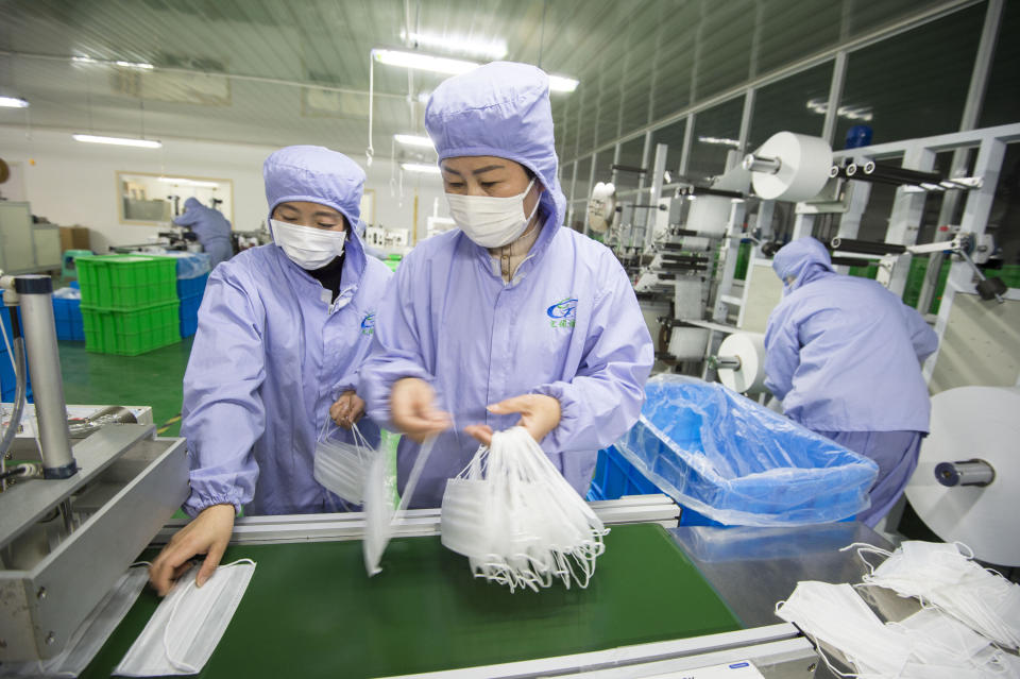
(1) Tell me which of the surface at [587, 289] and the bundle of white face masks seen at [520, 516] sits nearer to the lens.
Solution: The bundle of white face masks seen at [520, 516].
(2) How much distance separates the camera from the purple hooded cap seen at [499, 121]? Roughly is fine.
Solution: 77 cm.
(3) Along the viewing direction, how far away is the surface at [379, 397]? Roughly is fine.
Solution: 80 cm.
